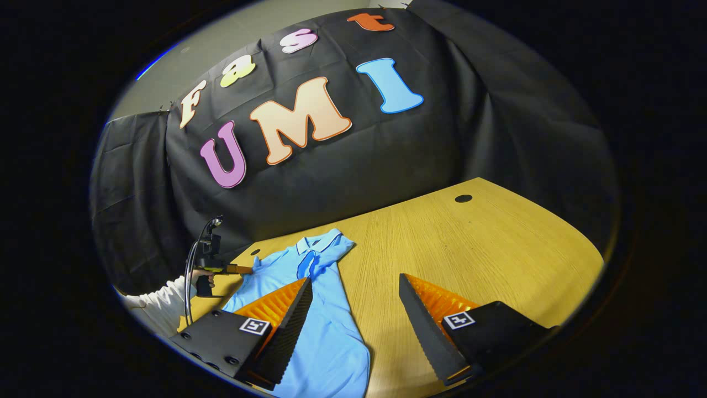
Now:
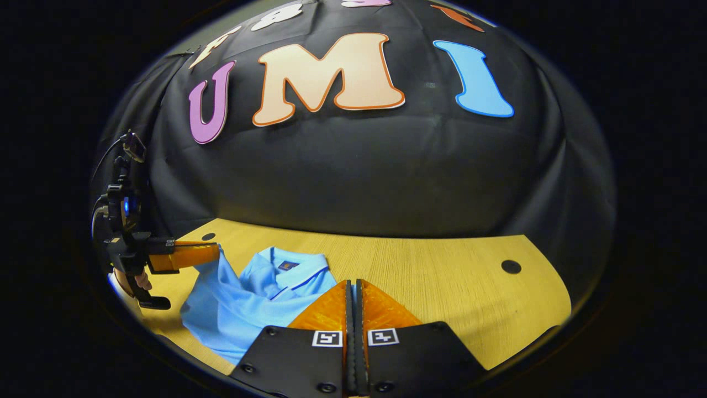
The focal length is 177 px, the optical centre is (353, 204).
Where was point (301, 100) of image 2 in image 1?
[293, 142]
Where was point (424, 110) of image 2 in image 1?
[365, 124]
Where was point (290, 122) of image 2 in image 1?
[292, 157]
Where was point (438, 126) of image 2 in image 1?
[376, 131]
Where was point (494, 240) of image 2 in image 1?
[449, 188]
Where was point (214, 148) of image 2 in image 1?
[240, 188]
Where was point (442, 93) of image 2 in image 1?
[372, 107]
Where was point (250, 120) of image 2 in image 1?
[265, 162]
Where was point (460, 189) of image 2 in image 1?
[407, 164]
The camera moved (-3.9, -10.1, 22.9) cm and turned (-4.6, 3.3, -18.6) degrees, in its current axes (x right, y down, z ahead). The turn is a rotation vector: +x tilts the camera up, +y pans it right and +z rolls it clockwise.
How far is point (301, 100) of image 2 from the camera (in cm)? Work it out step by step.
Match in image 1: (293, 142)
Lens distortion: too large to triangulate
Depth by eye: about 32.0 cm
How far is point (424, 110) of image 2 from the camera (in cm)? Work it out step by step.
Match in image 1: (365, 124)
Lens distortion: too large to triangulate
Depth by eye: about 29.8 cm
